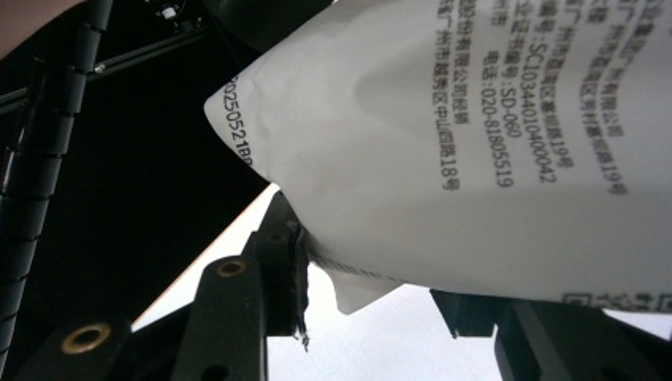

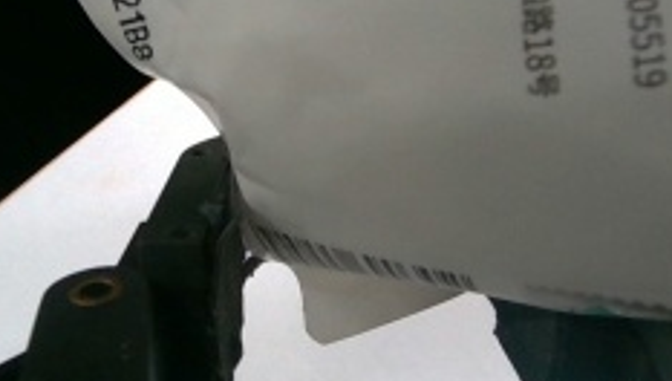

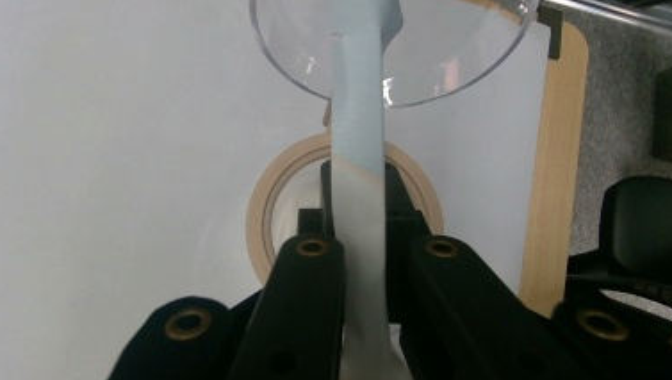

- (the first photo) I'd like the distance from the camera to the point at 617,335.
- 5.7 cm
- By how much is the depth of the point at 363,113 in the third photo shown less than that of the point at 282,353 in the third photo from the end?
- 16.5 cm
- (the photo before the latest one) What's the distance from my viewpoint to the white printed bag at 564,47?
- 5.8 cm
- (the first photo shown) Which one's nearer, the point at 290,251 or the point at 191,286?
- the point at 290,251
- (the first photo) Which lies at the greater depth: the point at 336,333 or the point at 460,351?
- the point at 336,333
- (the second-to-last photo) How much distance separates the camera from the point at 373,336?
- 23.3 cm
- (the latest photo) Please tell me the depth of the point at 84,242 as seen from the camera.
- 22.4 cm
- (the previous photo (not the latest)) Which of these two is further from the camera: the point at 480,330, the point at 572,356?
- the point at 480,330
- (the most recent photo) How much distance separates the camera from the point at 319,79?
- 13.9 cm
